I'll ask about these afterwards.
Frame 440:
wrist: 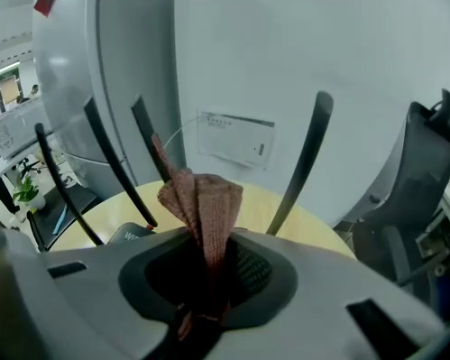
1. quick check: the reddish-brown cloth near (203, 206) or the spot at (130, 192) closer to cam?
The reddish-brown cloth near (203, 206)
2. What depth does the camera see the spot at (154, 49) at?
38.9 centimeters
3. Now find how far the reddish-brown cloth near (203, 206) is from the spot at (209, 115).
50.1 centimeters
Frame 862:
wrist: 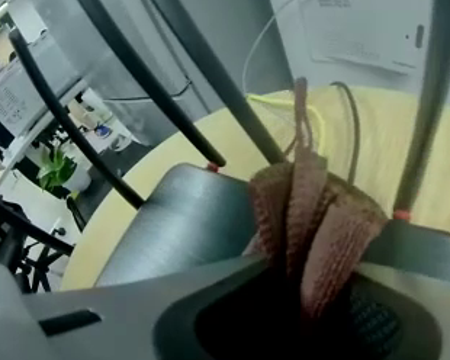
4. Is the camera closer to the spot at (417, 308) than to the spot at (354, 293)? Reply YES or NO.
YES
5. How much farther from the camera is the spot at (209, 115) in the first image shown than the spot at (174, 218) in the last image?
31.1 centimeters
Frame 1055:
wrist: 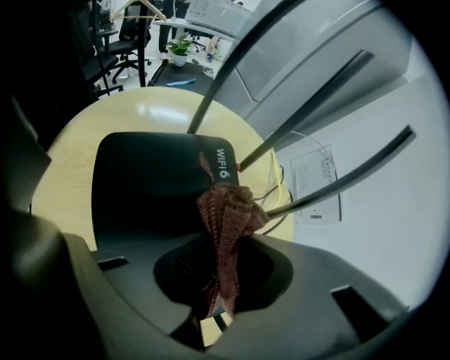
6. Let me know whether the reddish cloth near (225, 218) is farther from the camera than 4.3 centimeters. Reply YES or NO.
YES
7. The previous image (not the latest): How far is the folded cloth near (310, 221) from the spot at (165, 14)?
12.0 centimeters
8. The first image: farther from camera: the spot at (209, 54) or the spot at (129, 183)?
The spot at (209, 54)
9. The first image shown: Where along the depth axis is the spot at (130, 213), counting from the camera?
24.3 centimeters
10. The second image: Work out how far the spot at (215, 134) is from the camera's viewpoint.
30.4 centimeters
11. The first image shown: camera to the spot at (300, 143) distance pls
45.9 centimeters
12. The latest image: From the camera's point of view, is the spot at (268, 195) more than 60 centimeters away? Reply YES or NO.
NO
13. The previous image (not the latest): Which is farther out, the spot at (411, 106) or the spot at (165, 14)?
The spot at (411, 106)
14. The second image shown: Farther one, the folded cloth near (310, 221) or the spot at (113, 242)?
The spot at (113, 242)
